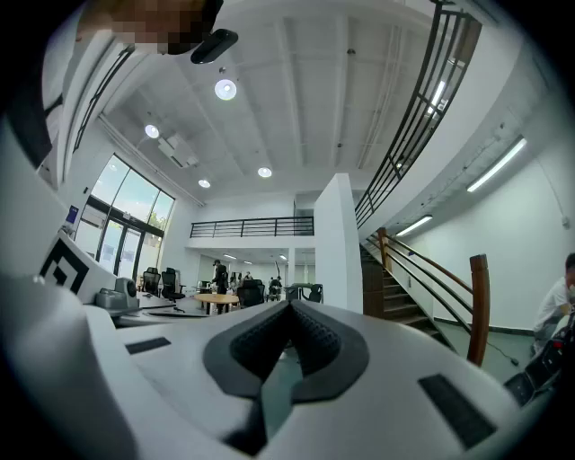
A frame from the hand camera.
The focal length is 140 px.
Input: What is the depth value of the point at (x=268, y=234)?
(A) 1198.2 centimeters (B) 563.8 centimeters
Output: (B)
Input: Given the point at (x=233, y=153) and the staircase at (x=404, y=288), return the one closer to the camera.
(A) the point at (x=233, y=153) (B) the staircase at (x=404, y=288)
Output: (B)
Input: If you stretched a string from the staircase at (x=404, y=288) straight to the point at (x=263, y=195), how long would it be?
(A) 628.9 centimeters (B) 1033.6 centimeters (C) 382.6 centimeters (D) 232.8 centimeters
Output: (A)
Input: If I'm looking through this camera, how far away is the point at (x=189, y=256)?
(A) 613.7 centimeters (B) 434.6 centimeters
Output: (A)
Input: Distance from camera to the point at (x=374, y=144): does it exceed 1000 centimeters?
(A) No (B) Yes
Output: (A)
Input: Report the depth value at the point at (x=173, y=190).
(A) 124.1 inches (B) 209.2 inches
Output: (B)
